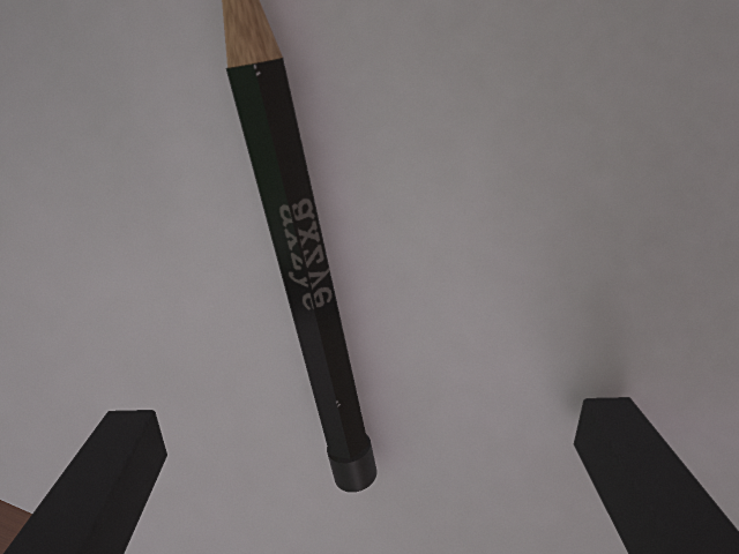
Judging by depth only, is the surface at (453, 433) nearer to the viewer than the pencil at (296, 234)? No
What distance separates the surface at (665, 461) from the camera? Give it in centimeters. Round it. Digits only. 7
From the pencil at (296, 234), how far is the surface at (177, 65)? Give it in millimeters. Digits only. 38
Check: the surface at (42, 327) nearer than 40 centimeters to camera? Yes
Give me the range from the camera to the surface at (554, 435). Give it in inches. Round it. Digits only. 4
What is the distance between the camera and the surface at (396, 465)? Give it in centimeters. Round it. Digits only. 12
